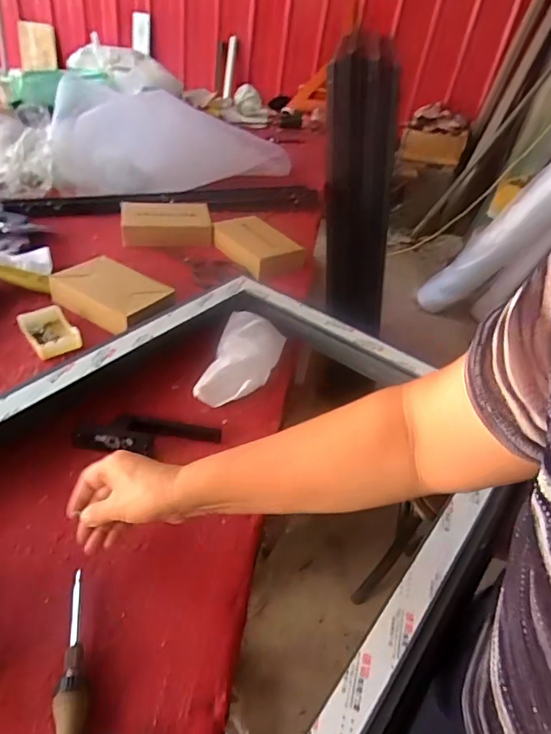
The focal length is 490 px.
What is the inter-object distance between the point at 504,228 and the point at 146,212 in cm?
200.5

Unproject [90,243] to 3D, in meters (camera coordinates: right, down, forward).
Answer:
(-0.398, -0.249, 1.067)

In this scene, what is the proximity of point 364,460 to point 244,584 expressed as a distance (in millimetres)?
194

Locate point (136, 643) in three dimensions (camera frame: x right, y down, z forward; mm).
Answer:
(-131, 262, 421)

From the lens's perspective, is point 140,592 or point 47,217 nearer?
point 140,592

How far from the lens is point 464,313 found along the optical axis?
278.5cm

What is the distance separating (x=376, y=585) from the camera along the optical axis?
1.36 metres

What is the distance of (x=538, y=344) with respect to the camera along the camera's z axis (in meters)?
0.25

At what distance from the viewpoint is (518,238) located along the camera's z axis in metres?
2.52

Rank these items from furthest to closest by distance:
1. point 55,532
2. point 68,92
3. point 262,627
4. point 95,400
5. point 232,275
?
point 68,92, point 262,627, point 232,275, point 95,400, point 55,532

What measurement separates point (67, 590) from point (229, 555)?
16.5 centimetres

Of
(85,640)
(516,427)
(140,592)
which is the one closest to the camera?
(516,427)

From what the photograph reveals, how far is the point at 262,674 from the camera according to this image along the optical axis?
1.14 m

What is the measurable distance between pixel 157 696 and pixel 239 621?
0.323 feet

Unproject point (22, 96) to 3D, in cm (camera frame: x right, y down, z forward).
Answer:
(-88.3, -90.8, 179.3)

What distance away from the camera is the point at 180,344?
0.73m

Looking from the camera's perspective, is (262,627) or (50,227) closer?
(50,227)

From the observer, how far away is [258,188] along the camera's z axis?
1388 mm

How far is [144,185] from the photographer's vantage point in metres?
1.38

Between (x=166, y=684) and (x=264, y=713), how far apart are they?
869mm

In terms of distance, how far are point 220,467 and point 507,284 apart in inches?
97.44

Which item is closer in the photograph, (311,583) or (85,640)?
(85,640)

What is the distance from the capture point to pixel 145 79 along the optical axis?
1.82 meters
